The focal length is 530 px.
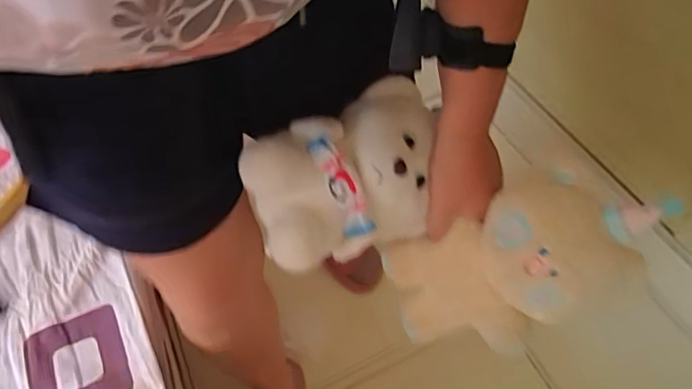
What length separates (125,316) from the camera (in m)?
0.730

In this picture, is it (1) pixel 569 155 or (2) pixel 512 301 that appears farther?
(1) pixel 569 155

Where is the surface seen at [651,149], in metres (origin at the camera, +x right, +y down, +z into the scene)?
(0.518, -0.077, 0.878)

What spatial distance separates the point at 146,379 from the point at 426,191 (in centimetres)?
43.1

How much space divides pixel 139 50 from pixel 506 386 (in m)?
0.942

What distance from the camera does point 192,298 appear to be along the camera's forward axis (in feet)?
2.104

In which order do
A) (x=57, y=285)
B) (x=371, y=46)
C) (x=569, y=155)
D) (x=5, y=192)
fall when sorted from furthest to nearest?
(x=569, y=155) → (x=5, y=192) → (x=57, y=285) → (x=371, y=46)

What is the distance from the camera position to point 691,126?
80.7cm

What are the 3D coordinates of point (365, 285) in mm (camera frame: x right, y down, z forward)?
(40, 185, 1075)

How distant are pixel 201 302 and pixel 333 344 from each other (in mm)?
491

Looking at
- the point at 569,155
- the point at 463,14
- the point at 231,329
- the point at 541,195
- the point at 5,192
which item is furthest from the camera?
the point at 569,155

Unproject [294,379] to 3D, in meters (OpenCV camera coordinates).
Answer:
(-0.088, 0.321, 0.929)

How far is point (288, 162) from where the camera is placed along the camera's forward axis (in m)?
0.468

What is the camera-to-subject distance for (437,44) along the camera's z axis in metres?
0.447

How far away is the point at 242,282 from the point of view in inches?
25.21

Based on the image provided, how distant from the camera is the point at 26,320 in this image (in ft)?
2.420

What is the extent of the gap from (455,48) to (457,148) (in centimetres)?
9.3

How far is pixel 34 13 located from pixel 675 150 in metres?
0.912

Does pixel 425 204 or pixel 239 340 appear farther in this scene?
pixel 239 340

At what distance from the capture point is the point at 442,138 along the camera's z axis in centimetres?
48.8

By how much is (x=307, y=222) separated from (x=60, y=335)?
462mm

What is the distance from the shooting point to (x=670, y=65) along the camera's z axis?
81.7 centimetres

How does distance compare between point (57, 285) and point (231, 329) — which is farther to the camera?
point (57, 285)
